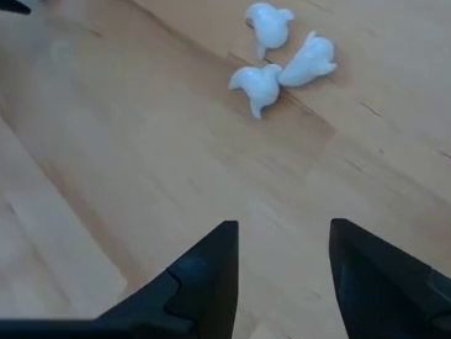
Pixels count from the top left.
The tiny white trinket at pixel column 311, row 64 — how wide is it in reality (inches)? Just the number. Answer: 0.6
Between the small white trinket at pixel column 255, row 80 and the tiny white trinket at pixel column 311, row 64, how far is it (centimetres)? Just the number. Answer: 2.8
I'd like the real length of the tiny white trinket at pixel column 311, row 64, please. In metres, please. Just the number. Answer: 0.023
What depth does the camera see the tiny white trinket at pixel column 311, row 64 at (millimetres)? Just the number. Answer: 168
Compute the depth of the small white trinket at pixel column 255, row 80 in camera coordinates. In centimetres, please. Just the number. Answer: 18.3
